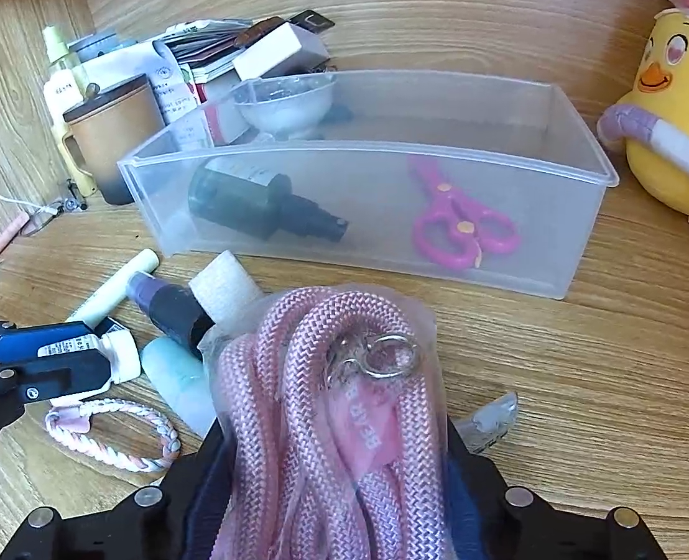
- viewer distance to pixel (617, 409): 5in
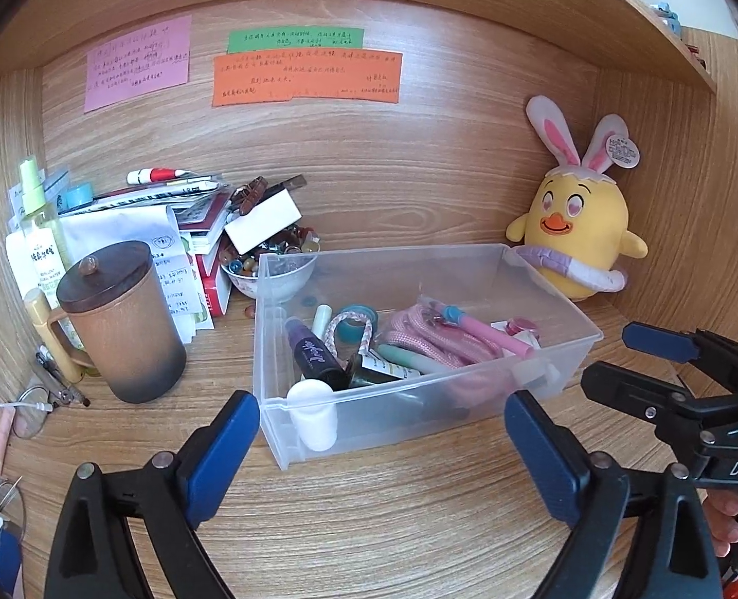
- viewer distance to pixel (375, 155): 14in
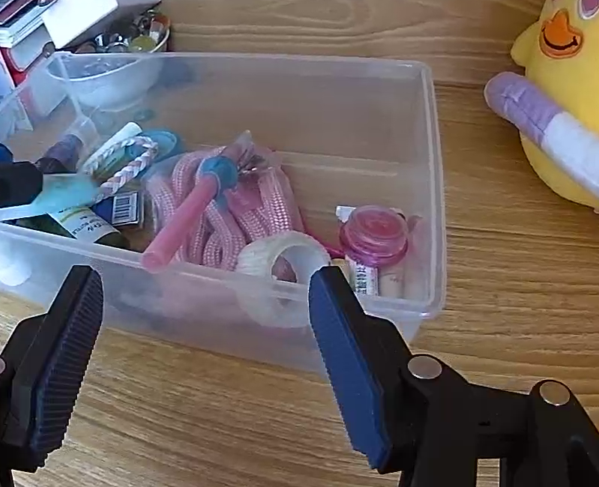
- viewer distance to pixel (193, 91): 11in
